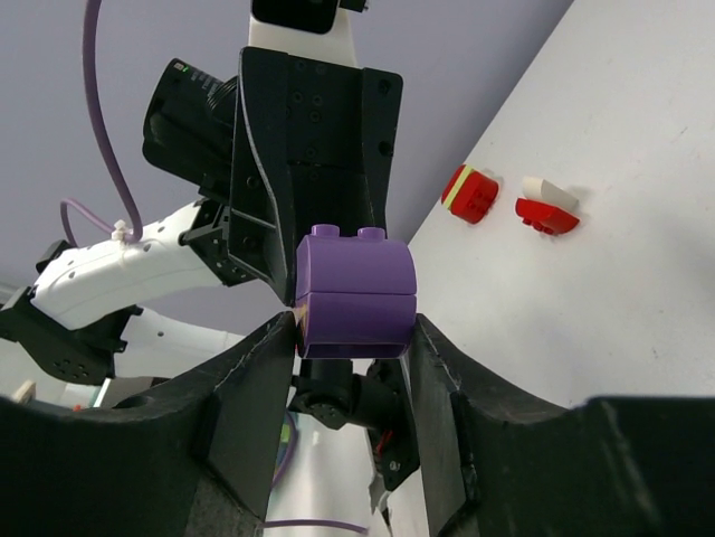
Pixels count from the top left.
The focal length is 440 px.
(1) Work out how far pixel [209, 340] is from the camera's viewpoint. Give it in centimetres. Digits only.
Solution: 49.1
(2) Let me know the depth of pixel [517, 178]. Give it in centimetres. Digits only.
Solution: 53.3
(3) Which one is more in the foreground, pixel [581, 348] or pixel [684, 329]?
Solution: pixel [684, 329]
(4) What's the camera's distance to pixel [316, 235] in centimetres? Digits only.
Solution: 14.0
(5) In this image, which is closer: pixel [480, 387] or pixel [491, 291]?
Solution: pixel [480, 387]
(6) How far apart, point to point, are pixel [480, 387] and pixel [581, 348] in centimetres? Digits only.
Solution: 32.2
